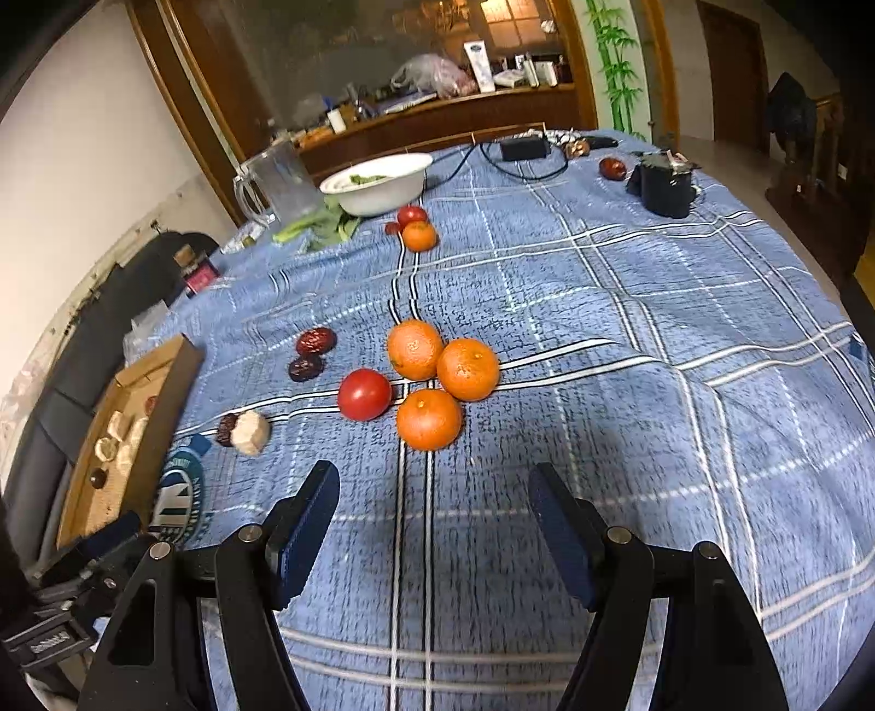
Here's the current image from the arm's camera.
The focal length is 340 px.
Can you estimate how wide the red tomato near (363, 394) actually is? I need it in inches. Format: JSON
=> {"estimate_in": 1.3}
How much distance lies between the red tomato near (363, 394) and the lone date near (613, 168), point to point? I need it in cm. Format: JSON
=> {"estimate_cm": 38.5}
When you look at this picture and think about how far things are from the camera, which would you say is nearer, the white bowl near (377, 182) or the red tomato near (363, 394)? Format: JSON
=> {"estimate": "red tomato"}
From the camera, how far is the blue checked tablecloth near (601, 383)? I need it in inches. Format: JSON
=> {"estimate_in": 6.5}
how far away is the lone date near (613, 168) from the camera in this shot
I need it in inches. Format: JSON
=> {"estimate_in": 12.0}
